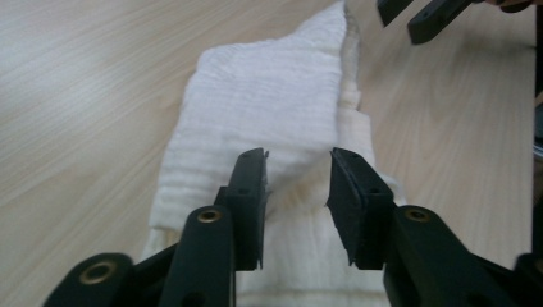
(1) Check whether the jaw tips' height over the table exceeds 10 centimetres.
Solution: No
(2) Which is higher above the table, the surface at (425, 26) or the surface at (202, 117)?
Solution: surface at (425, 26)
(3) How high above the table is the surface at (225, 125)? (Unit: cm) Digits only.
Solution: 2.7
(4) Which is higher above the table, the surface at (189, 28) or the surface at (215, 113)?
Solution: surface at (215, 113)
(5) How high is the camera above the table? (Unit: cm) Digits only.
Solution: 15.4
